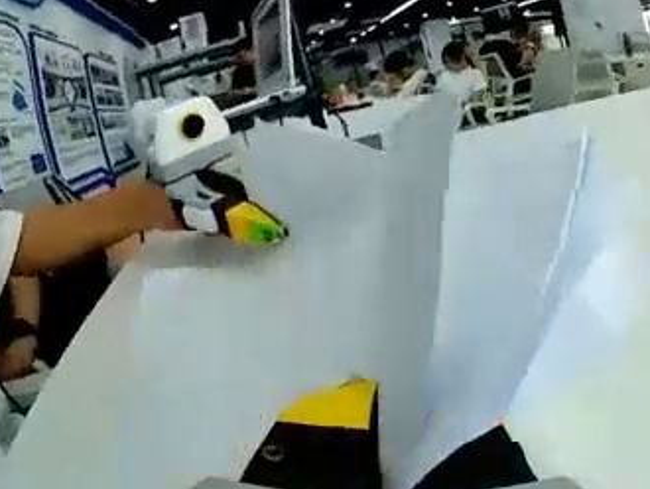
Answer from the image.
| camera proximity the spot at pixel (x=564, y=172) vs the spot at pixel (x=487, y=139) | the spot at pixel (x=564, y=172) |
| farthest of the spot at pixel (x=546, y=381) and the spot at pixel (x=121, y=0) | the spot at pixel (x=121, y=0) |
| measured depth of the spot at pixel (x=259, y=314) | 0.255 m |
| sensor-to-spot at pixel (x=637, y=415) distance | 0.100 m |
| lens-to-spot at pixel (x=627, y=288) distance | 0.162 m |
